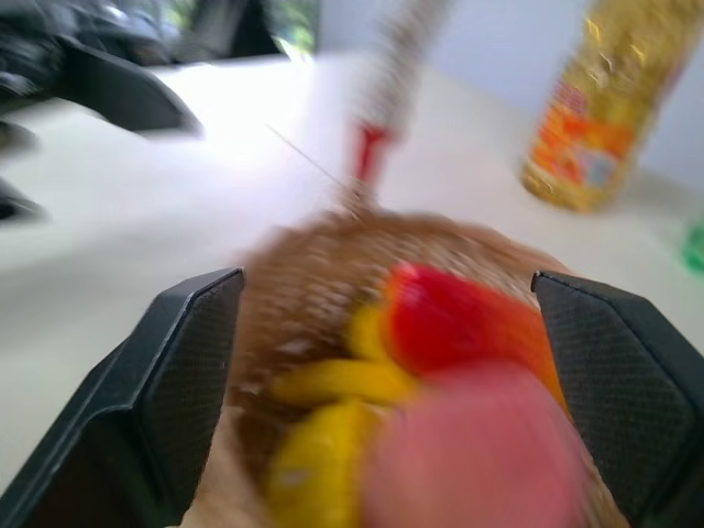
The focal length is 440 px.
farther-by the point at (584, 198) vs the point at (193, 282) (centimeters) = 36
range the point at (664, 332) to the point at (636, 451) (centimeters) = 2
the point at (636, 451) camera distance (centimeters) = 7
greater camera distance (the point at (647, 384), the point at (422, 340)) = point at (422, 340)
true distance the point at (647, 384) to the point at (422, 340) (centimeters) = 13
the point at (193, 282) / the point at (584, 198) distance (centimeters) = 46
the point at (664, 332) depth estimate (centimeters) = 7
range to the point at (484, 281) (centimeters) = 24
